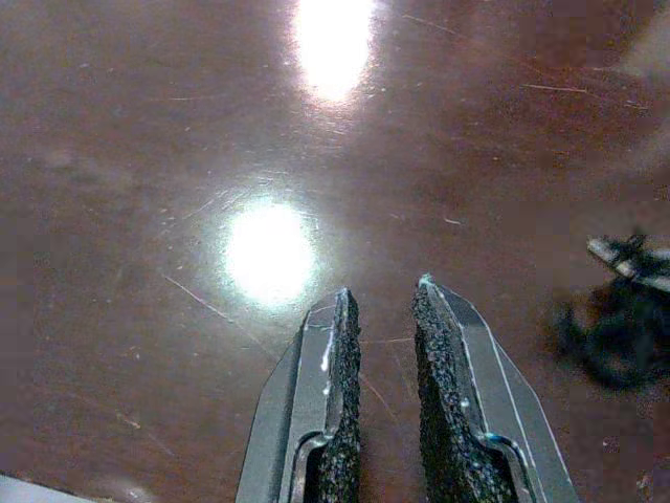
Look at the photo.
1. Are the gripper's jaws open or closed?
The gripper's jaws are open.
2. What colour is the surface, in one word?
Brown
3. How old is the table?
Can't tell from the photo.
4. Between the spot at (618, 325) and the point at (371, 243), what's the distance, in cm? Leave out the unit.
9.3
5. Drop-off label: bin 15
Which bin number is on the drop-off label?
The drop-off label says bin 15.
